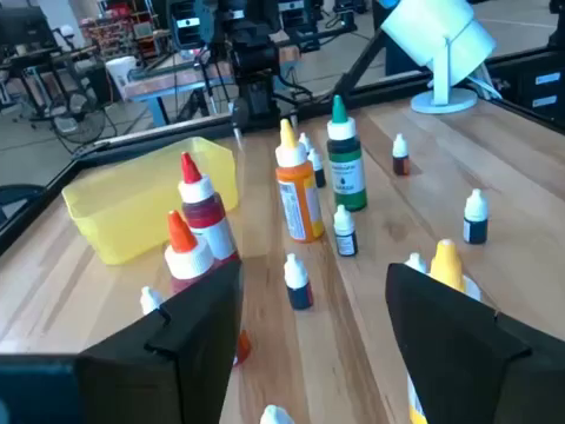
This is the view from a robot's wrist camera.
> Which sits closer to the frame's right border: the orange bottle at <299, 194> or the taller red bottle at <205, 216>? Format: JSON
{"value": "the orange bottle"}
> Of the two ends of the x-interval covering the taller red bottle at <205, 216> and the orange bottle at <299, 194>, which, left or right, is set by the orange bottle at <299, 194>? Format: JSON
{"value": "right"}
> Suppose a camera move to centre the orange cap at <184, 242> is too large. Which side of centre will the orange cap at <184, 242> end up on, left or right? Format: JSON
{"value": "right"}
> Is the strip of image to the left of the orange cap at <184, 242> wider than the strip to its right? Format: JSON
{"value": "no"}
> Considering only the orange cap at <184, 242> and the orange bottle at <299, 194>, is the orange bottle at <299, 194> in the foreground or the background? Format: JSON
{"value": "the background"}
